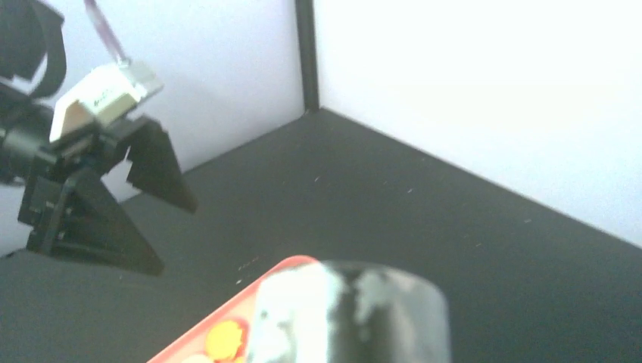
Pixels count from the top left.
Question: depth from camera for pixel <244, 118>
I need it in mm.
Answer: 710 millimeters.

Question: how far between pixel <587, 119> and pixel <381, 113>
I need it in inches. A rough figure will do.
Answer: 14 inches.

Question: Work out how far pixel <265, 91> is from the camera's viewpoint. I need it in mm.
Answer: 718 millimeters.

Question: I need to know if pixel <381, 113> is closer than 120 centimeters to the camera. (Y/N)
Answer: Y.

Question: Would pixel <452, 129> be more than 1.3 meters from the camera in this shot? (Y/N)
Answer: N.

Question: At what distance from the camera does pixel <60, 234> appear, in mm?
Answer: 219 millimeters.

